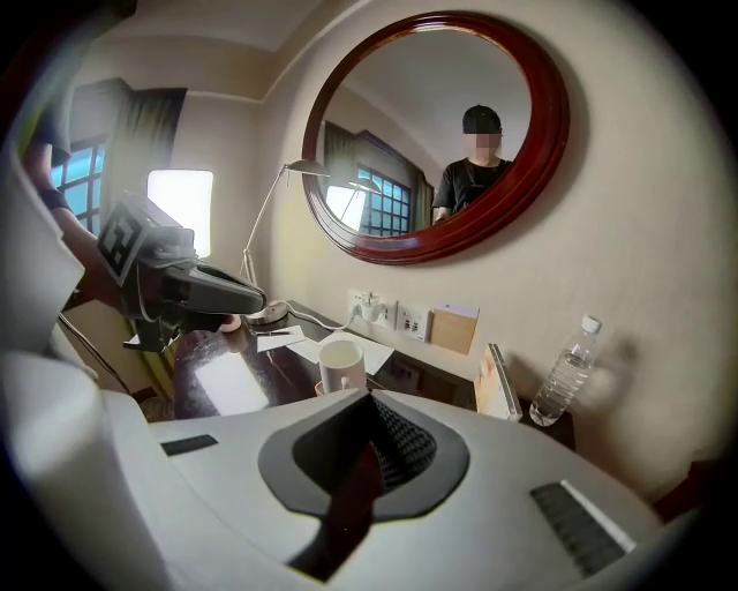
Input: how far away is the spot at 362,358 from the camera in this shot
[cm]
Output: 29.2 cm
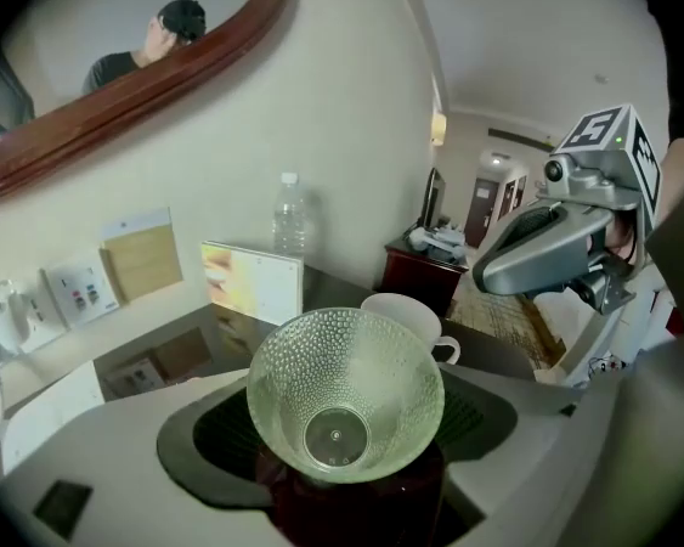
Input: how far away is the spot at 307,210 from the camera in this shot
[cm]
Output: 45.2 cm
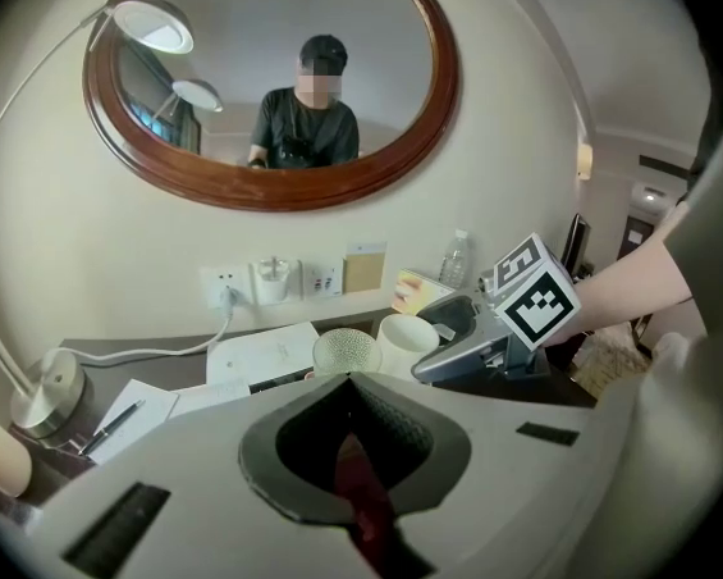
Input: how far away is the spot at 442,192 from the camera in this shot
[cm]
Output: 44.6 cm
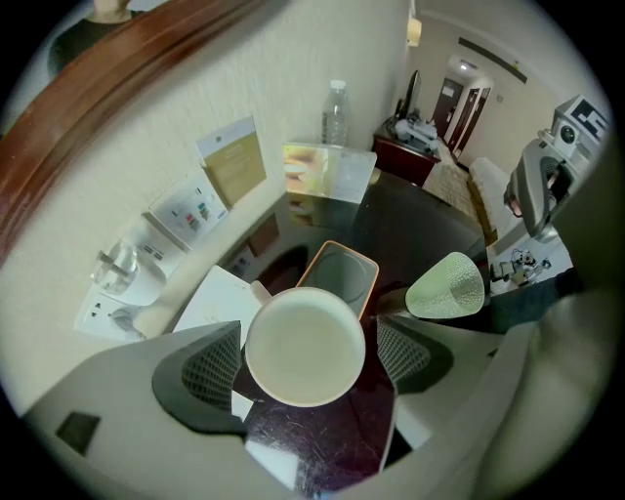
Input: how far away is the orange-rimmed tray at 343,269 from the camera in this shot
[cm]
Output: 21.6 cm
